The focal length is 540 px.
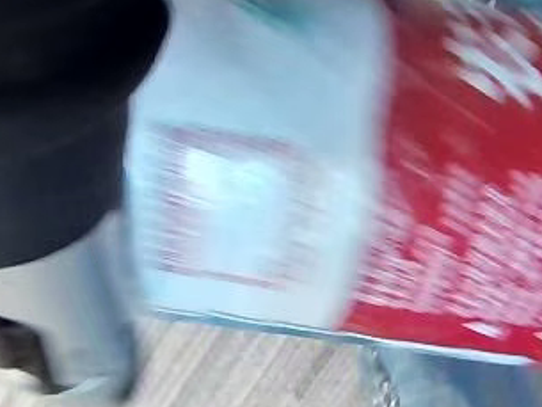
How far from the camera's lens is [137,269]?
0.093m

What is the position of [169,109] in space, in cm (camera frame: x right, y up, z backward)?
(-1.7, 1.5, -8.6)

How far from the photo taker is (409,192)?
0.316 ft

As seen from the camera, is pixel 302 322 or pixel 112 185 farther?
pixel 302 322

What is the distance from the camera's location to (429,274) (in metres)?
0.104

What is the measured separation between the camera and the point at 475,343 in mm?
117

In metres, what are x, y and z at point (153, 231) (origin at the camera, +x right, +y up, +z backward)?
(-0.020, -0.005, -0.092)

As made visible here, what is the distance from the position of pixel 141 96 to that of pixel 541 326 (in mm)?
86

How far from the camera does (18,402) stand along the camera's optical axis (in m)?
0.949

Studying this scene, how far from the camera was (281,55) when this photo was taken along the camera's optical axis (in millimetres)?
93

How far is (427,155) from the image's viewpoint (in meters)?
0.096

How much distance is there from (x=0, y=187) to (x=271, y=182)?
0.047m

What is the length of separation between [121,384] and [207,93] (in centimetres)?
5.4

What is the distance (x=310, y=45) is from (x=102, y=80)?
50mm

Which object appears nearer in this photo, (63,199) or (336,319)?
(63,199)

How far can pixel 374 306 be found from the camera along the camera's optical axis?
107mm

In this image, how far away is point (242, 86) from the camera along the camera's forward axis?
0.090 m

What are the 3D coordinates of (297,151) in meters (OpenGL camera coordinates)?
(0.004, 0.009, -0.092)

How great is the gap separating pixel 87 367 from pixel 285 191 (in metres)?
0.044

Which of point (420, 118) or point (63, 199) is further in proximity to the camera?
point (420, 118)

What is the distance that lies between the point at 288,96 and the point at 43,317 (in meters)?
0.053
